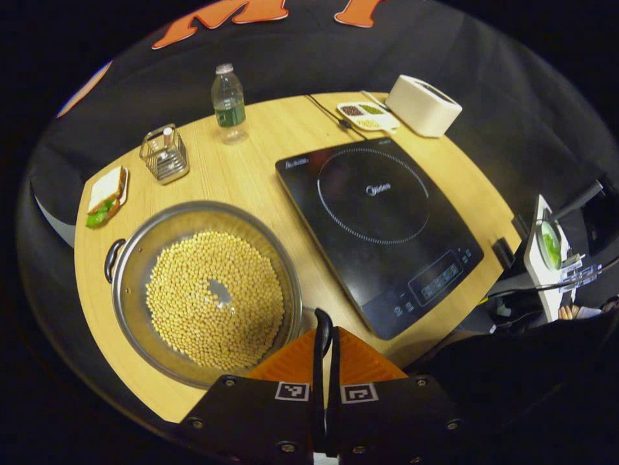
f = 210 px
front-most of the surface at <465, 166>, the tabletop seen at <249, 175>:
The tabletop seen at <249, 175>.
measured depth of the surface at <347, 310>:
10.3 inches.
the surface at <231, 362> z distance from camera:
7.9 inches.
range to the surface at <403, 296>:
9.3 inches.
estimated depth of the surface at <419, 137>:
17.9 inches.
